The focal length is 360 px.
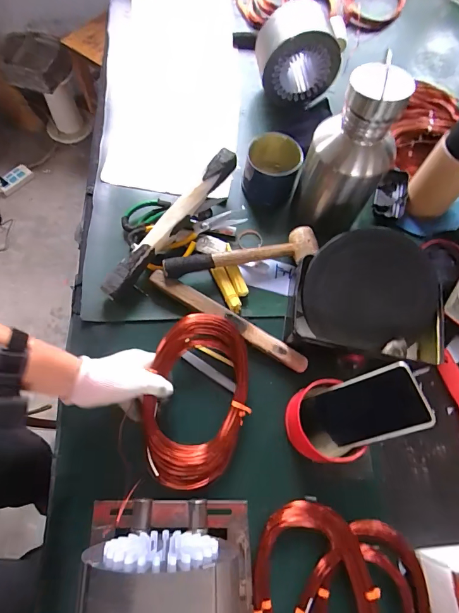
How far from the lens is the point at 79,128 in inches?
69.16

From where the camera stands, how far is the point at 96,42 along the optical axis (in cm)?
130.8

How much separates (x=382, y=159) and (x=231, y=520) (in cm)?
55.8

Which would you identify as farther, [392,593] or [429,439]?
[429,439]

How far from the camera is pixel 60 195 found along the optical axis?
1655 millimetres

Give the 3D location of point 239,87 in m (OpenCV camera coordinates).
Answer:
(0.028, -0.705, 1.163)

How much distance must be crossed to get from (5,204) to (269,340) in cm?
162.6

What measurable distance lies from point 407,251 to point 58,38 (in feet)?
5.321

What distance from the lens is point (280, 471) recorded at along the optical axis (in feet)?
1.695

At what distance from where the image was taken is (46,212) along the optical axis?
1.625 metres

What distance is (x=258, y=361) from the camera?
0.574 m

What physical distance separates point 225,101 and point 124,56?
1.206 feet

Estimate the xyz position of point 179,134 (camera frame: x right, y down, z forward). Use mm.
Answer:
(-216, -724, 1502)

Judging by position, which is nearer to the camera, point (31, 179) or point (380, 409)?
point (380, 409)

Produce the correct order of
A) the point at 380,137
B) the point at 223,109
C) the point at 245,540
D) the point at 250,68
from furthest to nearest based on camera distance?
the point at 223,109 > the point at 250,68 > the point at 380,137 > the point at 245,540

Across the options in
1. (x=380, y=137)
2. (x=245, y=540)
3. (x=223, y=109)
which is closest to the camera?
(x=245, y=540)

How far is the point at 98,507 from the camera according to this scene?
0.446 meters

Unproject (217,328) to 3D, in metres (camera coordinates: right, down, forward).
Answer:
(-0.019, 0.033, 0.533)

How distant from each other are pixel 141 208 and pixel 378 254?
41.2 cm

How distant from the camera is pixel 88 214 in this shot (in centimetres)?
65.9

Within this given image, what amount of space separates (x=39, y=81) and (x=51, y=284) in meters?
0.815

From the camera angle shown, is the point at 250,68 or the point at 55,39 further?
the point at 55,39

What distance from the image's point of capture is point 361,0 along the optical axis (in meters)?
1.005
